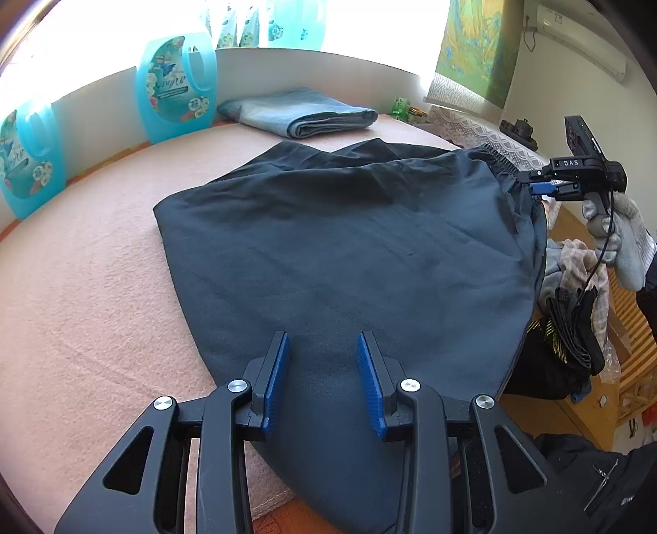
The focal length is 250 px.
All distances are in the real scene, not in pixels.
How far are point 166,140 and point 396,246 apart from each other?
0.46 m

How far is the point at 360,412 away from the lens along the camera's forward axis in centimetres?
10.1

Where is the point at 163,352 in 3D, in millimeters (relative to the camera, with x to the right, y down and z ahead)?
(-91, 45, 116)

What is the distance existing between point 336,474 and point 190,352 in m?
0.10

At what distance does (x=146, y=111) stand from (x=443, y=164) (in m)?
0.51

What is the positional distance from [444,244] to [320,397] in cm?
15.4

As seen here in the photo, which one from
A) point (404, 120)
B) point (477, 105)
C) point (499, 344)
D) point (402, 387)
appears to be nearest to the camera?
point (402, 387)

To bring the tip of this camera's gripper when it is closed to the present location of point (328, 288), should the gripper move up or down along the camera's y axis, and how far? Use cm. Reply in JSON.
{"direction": "up", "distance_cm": 2.6}

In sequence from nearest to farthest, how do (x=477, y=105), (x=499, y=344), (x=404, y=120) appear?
(x=499, y=344), (x=404, y=120), (x=477, y=105)

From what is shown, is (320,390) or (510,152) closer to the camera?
(320,390)

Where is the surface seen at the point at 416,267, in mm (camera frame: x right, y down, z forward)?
(64, -3, 168)

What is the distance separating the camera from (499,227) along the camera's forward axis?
0.20 m

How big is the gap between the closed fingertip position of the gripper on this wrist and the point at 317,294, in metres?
0.03

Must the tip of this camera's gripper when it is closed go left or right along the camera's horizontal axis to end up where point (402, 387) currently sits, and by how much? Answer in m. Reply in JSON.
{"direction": "right", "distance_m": 0.026}

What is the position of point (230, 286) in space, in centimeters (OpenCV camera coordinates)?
(-5.5, 0.8, 14.1)

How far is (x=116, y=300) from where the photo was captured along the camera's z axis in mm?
133

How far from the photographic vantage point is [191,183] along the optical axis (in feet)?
0.81

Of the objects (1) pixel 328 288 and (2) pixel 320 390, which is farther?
(1) pixel 328 288

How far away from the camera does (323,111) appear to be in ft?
1.33

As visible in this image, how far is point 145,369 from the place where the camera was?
0.11 metres

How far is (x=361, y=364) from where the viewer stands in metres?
0.11

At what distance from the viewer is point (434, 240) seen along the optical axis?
19.3cm

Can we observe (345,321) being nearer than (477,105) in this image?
Yes

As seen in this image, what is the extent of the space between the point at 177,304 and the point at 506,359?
0.667ft

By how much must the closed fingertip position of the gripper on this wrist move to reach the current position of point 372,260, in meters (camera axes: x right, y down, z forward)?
(0.033, -0.043, 0.039)

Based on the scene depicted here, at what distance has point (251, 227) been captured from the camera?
17.8cm

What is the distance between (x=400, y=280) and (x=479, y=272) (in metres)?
0.07
